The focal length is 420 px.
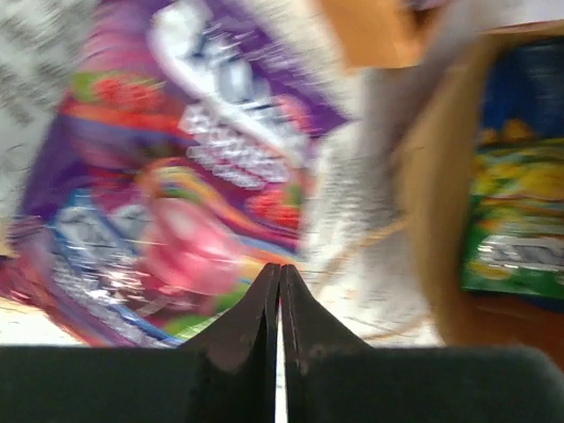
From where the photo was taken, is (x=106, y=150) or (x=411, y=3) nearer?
(x=106, y=150)

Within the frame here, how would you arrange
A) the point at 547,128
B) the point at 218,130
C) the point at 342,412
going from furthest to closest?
the point at 547,128 → the point at 218,130 → the point at 342,412

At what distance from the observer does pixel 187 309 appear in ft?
0.54

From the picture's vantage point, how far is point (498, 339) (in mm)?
442

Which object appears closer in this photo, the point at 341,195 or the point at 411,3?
the point at 411,3

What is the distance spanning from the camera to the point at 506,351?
34 millimetres

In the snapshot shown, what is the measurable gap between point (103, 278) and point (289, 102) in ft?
0.37

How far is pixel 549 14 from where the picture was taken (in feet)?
1.57

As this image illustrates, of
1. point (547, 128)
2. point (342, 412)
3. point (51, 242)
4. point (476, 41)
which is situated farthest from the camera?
point (547, 128)

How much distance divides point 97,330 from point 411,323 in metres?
0.35

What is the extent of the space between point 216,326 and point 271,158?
4.45 inches

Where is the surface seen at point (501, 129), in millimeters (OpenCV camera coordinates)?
(244, -91, 456)

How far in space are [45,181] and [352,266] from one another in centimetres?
23.0

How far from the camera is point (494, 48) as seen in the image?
1.377ft

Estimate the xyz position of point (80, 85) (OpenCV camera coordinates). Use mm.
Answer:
(-72, -45, 148)

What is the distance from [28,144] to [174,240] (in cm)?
6.3

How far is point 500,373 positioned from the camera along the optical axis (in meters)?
0.03

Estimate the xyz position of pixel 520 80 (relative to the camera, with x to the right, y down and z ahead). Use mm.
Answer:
(255, -140, 436)

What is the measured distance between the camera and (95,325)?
0.15m

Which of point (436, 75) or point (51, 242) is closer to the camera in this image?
point (51, 242)

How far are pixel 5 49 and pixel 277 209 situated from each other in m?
0.12

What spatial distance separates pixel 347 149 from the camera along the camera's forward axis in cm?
28.7

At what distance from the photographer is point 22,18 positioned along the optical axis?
14.3 centimetres
